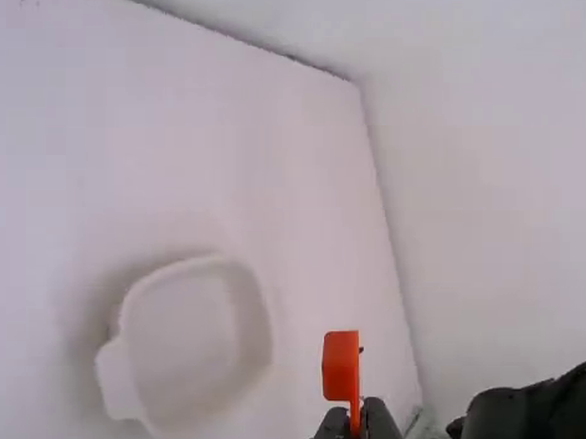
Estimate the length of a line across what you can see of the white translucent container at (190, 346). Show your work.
Real size ≈ 14.4 cm
Opposite edges: (159, 270), (205, 423)
Apparent size = √((205 − 159)² + (423 − 270)²) = 160 px
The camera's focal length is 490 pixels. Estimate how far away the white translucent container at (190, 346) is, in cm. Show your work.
Depth = focal length × real size ÷ apparent size = 490 × 14.4 ÷ 160 = 44.1 cm
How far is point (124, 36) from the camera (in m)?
0.46
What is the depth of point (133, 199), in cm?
44.0
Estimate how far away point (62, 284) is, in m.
0.37
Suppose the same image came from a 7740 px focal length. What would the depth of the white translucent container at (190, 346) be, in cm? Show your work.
Depth = focal length × real size ÷ apparent size = 7740 × 14.4 ÷ 160 = 696.6 cm
